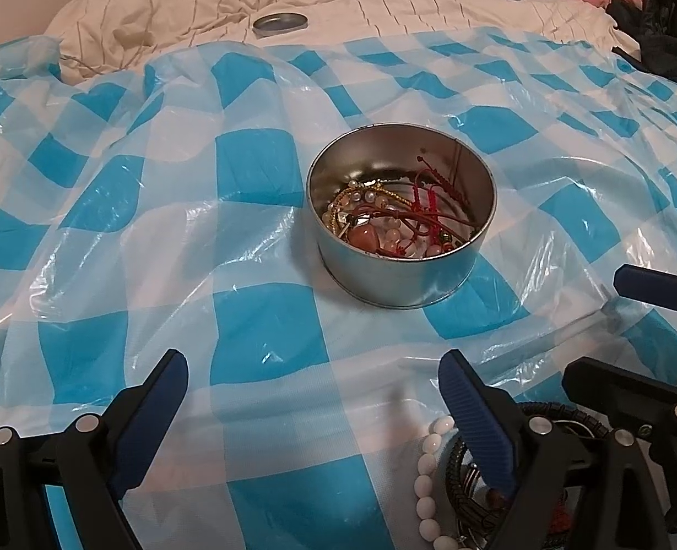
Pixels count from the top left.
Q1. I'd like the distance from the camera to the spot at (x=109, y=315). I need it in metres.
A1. 0.149 m.

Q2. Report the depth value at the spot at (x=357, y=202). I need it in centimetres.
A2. 20.5 cm.

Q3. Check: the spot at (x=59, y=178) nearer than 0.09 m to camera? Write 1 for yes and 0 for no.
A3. 0

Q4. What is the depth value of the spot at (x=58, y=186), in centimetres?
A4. 21.4 cm.

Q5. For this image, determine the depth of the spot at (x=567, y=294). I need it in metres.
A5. 0.161 m.

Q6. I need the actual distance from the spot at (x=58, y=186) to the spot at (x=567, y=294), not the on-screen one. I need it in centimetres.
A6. 38.8 cm.

